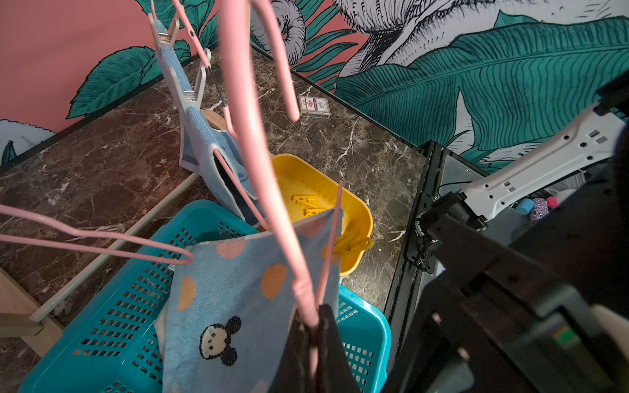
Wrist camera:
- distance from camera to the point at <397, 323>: 0.426 m
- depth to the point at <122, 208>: 0.397 m
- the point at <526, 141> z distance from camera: 0.592 m
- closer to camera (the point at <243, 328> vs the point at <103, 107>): The point at <243, 328>
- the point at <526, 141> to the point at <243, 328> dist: 0.794 m
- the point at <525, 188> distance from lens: 0.337 m
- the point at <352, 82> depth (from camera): 0.709 m
